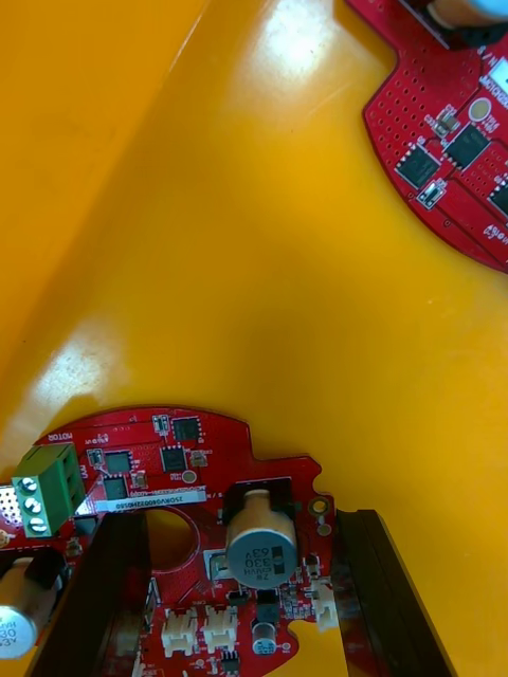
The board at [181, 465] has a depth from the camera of 4.0in.
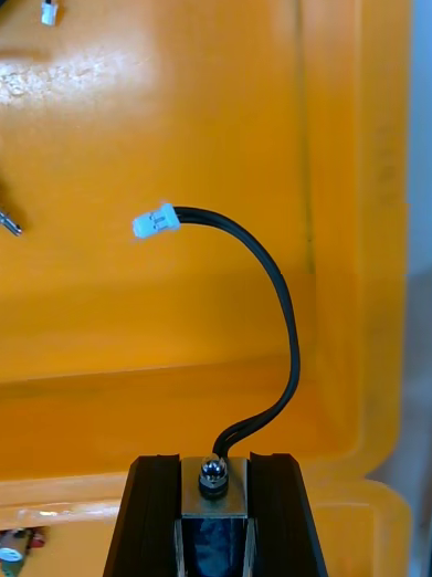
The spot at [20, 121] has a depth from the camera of 7.4in.
